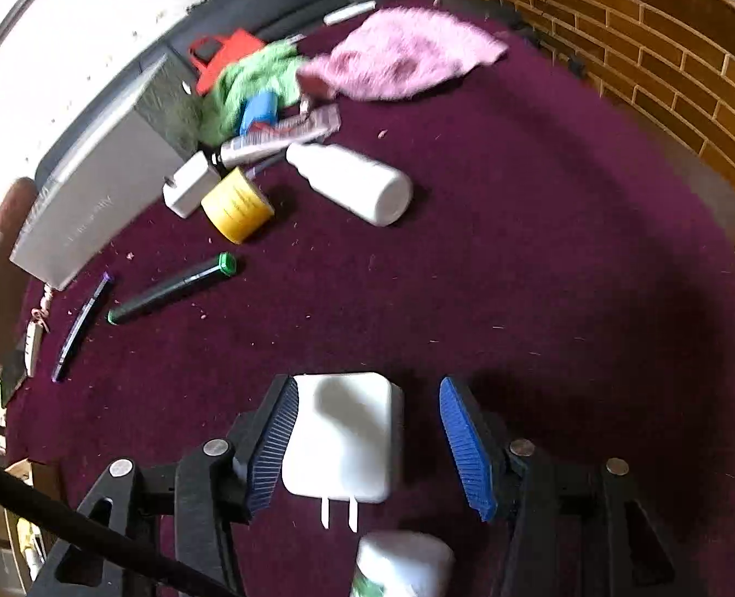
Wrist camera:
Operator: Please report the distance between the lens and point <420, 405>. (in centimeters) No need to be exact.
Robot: roughly 14 cm
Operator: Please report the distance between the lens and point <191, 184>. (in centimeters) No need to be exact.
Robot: roughly 23 cm
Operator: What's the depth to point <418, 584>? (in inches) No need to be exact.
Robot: roughly 3 in
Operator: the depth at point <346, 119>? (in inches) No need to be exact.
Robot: roughly 9 in
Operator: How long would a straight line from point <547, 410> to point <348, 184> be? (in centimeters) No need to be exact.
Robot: roughly 15 cm
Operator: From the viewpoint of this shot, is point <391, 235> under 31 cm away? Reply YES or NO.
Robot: YES
